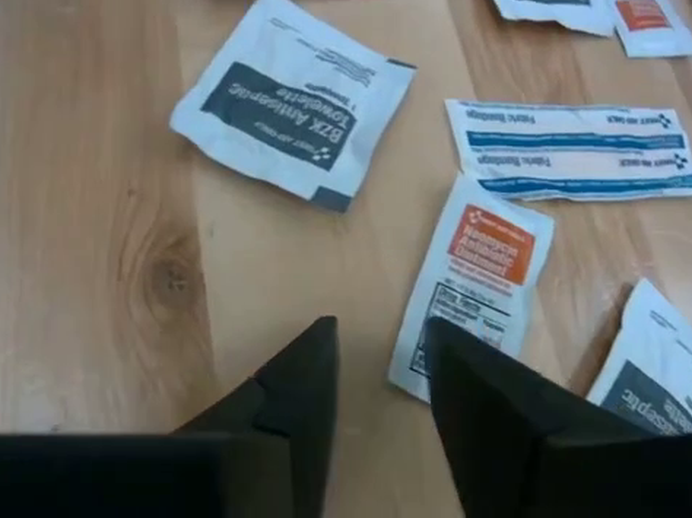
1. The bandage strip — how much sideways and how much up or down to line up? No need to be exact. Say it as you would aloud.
Sixty-six millimetres to the right / thirty-nine millimetres up
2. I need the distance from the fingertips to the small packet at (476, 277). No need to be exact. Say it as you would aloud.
Thirty-four millimetres
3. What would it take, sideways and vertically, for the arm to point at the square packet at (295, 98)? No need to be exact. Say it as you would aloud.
Twenty-two millimetres to the left / fifty-three millimetres up
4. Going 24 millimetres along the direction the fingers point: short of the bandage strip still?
Yes
